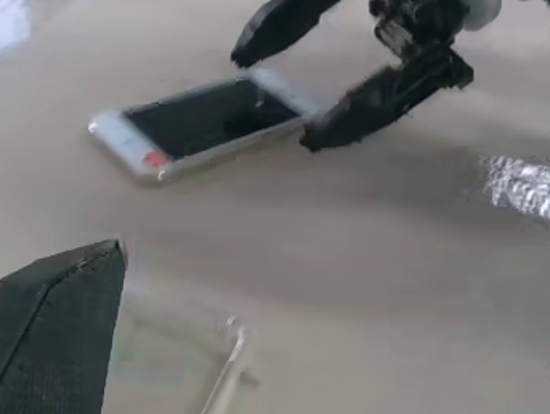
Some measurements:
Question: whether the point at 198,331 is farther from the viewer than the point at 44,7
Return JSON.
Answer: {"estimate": false}

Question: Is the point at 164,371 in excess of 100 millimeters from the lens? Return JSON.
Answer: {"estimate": true}

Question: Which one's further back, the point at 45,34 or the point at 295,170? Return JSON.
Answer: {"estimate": "point at 45,34"}

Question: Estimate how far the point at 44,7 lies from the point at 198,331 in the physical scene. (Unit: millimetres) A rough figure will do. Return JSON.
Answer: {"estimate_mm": 275}

